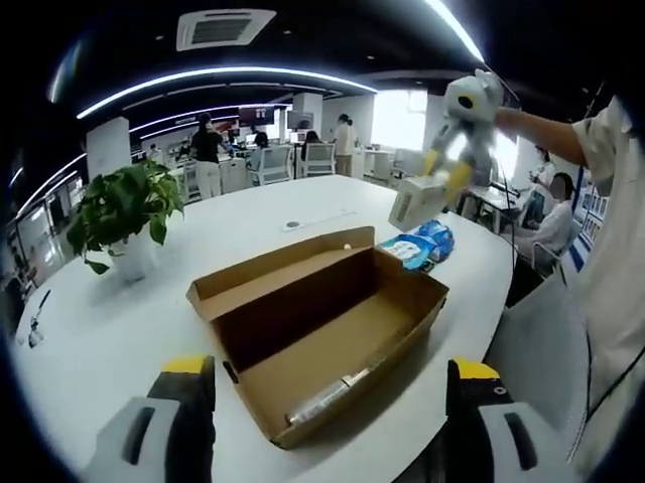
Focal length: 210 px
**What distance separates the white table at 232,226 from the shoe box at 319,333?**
49.5 cm.

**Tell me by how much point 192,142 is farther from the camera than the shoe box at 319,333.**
156.6 cm.

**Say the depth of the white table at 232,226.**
63.1 cm.

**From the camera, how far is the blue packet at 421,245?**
48.0 cm.

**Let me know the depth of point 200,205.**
82.8 cm.

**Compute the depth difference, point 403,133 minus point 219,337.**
386.6 cm.

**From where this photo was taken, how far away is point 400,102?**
381.1 cm.

